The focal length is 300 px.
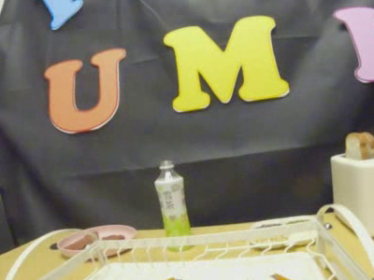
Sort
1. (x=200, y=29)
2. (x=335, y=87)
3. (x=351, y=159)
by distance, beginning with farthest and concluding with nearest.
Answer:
(x=200, y=29) > (x=335, y=87) > (x=351, y=159)

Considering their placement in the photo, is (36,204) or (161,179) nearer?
(161,179)

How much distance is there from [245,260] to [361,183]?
0.26 meters

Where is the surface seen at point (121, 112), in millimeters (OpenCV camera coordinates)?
(-202, -98, 905)

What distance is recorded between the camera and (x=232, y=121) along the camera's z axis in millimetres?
847

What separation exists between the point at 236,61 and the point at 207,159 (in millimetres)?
340

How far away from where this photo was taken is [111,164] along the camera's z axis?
2.951 feet

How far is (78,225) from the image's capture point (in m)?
0.91

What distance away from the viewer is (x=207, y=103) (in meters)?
0.86

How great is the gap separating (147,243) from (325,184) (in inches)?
21.83

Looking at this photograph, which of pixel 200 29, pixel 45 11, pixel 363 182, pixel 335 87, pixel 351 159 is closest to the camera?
pixel 363 182

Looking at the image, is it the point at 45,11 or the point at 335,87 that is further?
the point at 45,11

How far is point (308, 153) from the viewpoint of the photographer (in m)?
0.80

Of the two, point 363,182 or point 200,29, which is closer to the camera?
point 363,182

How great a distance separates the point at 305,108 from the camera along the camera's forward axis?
80.5 cm

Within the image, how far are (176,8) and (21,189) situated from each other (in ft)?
2.87

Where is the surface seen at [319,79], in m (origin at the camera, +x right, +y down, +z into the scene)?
(0.377, -0.209, 0.803)

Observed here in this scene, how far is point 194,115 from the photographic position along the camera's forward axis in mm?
869

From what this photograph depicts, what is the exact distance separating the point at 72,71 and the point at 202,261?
804 millimetres

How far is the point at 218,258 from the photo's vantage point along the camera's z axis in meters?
0.52

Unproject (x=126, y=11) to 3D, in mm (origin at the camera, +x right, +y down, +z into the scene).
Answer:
(-217, -501, 925)

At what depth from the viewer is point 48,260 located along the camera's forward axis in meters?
0.60

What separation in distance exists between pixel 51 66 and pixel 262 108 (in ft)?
2.40
